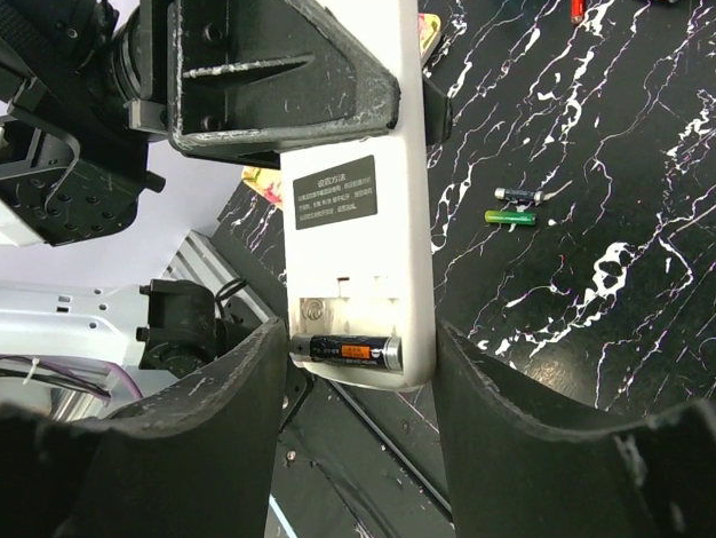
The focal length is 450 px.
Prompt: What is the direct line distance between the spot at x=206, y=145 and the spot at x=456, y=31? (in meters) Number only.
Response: 0.472

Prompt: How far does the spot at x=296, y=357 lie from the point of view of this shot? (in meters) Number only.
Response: 0.149

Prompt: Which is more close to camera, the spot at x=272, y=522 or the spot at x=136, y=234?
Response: spot at x=272, y=522

